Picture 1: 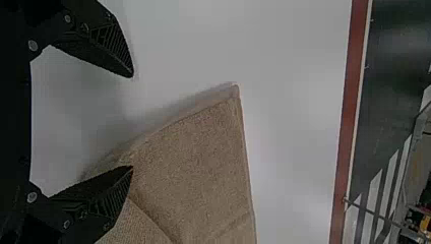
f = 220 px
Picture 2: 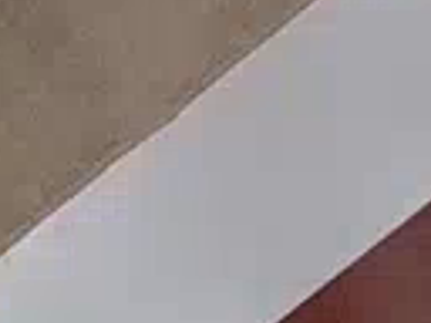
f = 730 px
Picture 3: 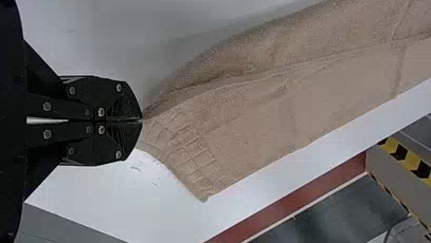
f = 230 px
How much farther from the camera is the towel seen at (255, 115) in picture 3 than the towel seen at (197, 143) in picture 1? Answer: 3.8 inches
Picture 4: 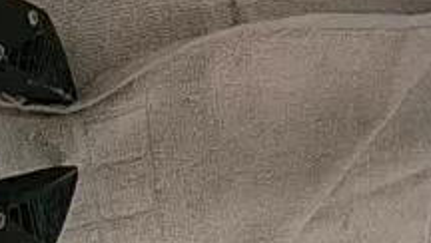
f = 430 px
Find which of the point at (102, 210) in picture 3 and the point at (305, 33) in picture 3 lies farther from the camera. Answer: the point at (102, 210) in picture 3
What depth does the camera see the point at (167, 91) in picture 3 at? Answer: approximately 10.7 inches
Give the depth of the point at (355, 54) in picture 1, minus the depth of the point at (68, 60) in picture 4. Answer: 85.2 inches
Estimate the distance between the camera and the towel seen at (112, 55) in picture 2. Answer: approximately 15.5 inches
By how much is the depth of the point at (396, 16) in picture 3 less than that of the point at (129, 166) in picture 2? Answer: 5.7 inches
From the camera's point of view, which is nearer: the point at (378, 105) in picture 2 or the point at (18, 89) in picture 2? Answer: the point at (18, 89) in picture 2
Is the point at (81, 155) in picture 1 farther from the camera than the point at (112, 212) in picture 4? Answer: no
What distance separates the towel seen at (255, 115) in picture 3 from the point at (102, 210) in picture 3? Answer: approximately 11.3 inches
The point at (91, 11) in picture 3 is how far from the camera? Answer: approximately 8.0 inches
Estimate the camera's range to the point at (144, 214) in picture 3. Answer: approximately 16.2 inches
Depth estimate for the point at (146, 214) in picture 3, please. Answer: approximately 16.3 inches
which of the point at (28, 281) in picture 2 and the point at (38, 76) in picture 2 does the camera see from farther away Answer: the point at (28, 281) in picture 2
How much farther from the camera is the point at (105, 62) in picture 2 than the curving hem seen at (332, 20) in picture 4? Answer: 6.0 inches
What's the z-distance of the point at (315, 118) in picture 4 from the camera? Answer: approximately 10.3 inches
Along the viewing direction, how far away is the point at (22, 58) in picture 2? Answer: approximately 14.4 inches
